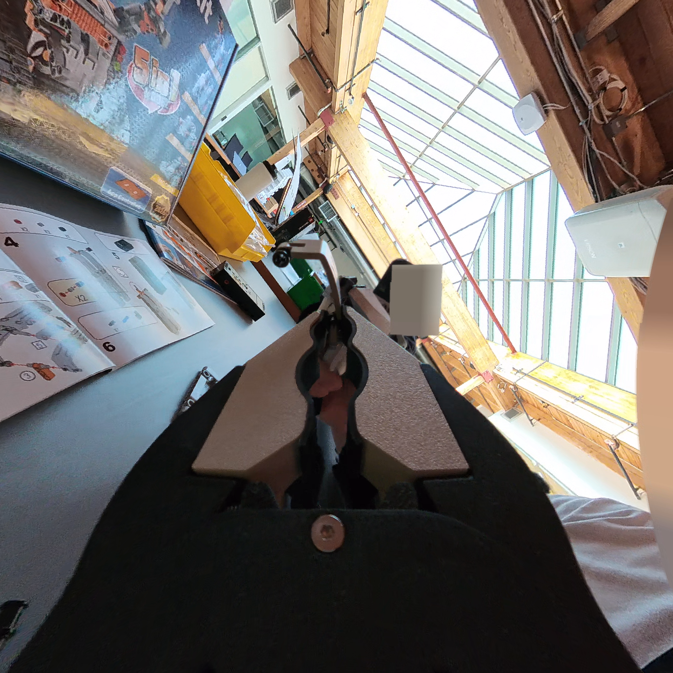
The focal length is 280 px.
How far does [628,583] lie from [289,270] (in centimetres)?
127.3

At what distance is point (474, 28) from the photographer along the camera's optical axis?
3.880 m

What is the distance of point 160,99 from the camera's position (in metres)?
0.258

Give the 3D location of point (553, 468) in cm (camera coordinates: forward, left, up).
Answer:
(460.0, -353.7, -214.4)

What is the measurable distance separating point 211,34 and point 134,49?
0.102 m

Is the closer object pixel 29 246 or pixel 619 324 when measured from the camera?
pixel 29 246

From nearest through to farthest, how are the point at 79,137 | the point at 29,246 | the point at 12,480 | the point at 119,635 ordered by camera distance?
1. the point at 119,635
2. the point at 12,480
3. the point at 29,246
4. the point at 79,137

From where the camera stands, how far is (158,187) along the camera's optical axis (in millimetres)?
299

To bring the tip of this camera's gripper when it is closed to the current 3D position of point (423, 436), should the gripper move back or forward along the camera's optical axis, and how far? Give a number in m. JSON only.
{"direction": "back", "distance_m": 0.081}

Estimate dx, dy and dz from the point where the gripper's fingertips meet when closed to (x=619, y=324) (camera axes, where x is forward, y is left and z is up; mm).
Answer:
(4145, -4309, 175)

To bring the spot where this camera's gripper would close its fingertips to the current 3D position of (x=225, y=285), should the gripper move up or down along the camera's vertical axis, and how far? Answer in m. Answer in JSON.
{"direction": "up", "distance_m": 0.071}

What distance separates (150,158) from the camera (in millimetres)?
275

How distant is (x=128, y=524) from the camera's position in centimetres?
5.5

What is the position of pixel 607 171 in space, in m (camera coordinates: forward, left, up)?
(2.108, -2.021, 1.234)

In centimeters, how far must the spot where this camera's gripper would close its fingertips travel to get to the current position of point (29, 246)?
20.1

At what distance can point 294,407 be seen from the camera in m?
0.080

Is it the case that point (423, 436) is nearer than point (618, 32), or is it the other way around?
point (423, 436)

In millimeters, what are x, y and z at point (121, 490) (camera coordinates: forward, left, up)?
(61, 46, -33)

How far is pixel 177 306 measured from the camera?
12.06 inches

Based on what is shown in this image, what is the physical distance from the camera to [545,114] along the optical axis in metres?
2.111

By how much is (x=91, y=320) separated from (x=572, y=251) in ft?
21.012

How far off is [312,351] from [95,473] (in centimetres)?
13.3

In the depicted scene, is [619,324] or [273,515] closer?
[273,515]

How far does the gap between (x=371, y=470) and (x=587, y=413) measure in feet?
19.115

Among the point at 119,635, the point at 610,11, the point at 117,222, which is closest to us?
the point at 119,635

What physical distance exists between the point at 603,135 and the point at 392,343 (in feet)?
10.300

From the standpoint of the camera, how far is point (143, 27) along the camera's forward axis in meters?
0.220
